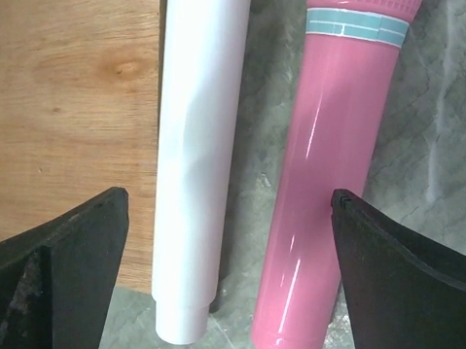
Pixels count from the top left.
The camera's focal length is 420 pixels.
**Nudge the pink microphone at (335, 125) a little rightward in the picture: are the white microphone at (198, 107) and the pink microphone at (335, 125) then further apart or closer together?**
further apart

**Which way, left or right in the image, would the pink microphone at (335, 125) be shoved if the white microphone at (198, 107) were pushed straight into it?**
right

